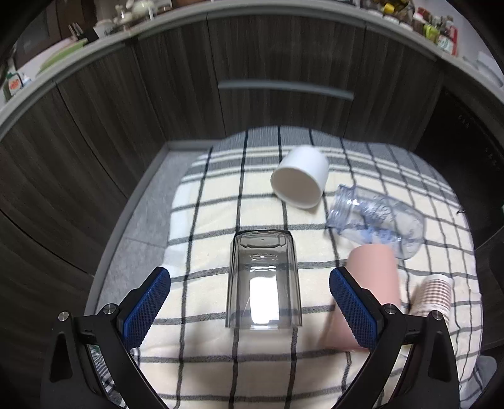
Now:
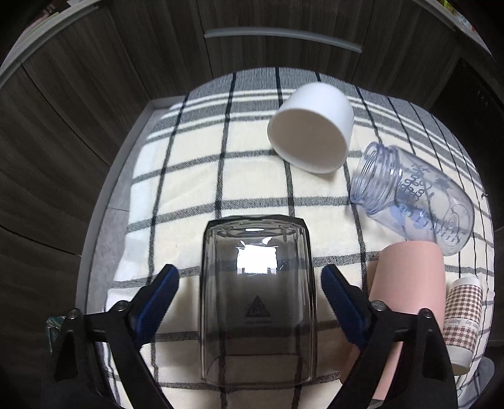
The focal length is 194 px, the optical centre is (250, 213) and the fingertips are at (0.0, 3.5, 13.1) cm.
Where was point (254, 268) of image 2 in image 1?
[261, 268]
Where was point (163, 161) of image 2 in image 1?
[197, 198]
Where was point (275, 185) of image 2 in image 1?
[275, 216]
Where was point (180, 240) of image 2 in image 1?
[210, 251]
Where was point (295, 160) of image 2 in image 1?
[289, 200]
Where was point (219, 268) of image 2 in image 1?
[240, 268]
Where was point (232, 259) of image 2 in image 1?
[248, 263]
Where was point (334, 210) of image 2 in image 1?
[315, 233]
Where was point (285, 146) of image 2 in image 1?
[282, 191]
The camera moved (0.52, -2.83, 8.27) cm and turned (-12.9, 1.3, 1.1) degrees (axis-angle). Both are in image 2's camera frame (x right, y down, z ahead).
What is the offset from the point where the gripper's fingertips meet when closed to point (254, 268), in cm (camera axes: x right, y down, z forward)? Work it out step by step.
Same point in image 1: (261, 268)
Lens distortion: small
Without the rotation = (261, 268) rotated by (12.9, -1.3, -1.1) degrees = (257, 223)
Parallax in y = 223 - 268 = -45 px
Pixels from centre = 223 - 213 = 10 px
Depth = (focal length × move down - pixels from centre × move ahead) / parallax = (194 × (-2.83) - 10 × 8.27) / (-45) = (-549.02 - 82.7) / (-45) = -631.72 / (-45) = 14.0 cm
Right of the camera = (x - centre x) × depth / focal length = (254 - 250) × 14.0 / 194 = 0.3 cm
Down from the camera = (y - centre y) × depth / focal length = (268 - 213) × 14.0 / 194 = 4.0 cm
Offset = (right, down, depth) - fingertips = (0.3, 4.0, 14.0) - (0.0, 3.5, 13.1) = (0.3, 0.5, 0.9) cm
Would the fingertips close on that exact spot? maybe
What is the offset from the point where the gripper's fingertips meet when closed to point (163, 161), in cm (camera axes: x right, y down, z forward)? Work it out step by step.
Same point in image 1: (197, 198)
Lens distortion: too large to triangulate
Depth by eye ≈ 18.7 cm
Right of the camera ≈ -9.3 cm
Down from the camera ≈ -5.5 cm
Offset = (right, down, depth) - fingertips = (-9.3, -5.5, 18.7) - (0.0, 3.5, 13.1) = (-9.3, -9.0, 5.6) cm
Would the fingertips close on that exact spot? no
